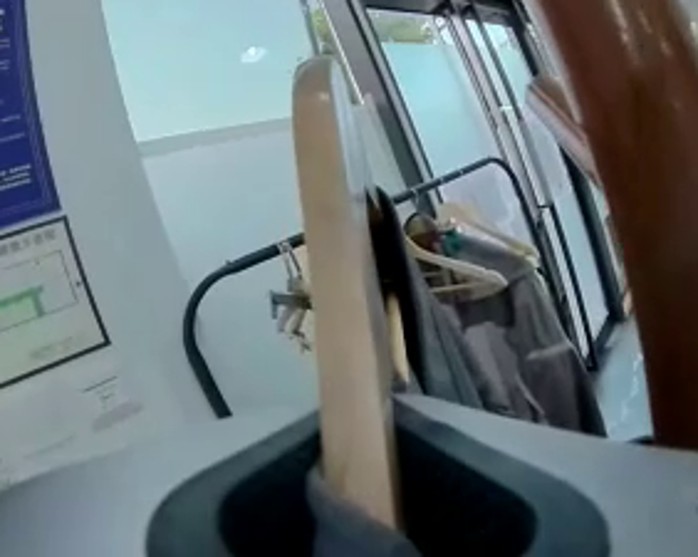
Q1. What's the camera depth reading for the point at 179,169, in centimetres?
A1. 96.1 centimeters

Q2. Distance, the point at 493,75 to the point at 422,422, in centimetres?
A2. 236.7 centimeters

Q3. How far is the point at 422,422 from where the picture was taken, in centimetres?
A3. 9.0 centimeters

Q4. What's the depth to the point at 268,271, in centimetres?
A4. 106.4 centimeters

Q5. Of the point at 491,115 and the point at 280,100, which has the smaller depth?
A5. the point at 280,100

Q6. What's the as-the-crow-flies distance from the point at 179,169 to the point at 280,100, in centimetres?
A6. 44.7 centimeters

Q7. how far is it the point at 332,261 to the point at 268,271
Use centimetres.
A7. 99.5 centimeters

